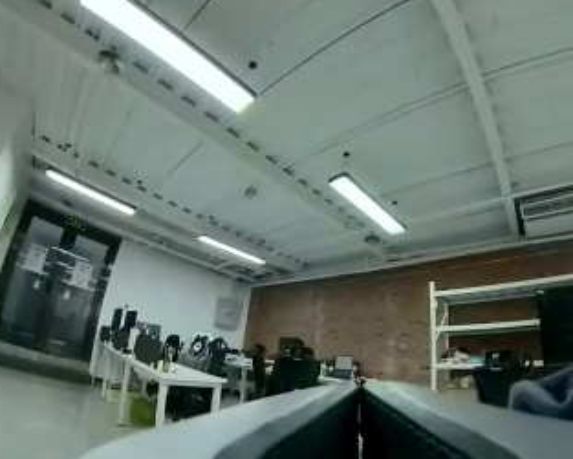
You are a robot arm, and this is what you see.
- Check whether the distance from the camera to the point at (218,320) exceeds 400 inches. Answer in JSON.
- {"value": false}
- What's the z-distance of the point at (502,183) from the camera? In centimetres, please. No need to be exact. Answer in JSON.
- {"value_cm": 212}
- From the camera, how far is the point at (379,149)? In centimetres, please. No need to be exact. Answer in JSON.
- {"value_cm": 241}
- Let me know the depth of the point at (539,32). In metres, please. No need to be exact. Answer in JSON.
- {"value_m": 1.05}
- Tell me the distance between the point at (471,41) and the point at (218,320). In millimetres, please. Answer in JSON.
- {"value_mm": 5563}
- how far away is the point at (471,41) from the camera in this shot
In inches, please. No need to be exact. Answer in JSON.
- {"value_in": 51}
